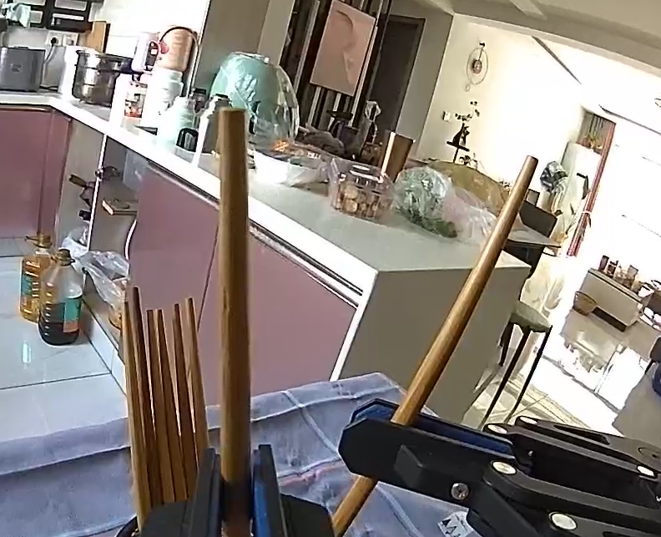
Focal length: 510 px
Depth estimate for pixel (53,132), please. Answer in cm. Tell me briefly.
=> In this image, the depth of pixel (53,132) is roughly 198.5 cm.
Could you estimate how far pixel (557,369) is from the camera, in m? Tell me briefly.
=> Pixel (557,369) sits 3.817 m from the camera.
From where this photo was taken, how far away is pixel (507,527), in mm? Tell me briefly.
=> In this image, the depth of pixel (507,527) is roughly 116 mm.
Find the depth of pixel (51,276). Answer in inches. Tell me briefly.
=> Pixel (51,276) sits 62.3 in from the camera.
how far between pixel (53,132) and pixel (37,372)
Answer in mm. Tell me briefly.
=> The actual distance between pixel (53,132) and pixel (37,372) is close to 1120 mm.
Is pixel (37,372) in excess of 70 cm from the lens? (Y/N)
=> Y.
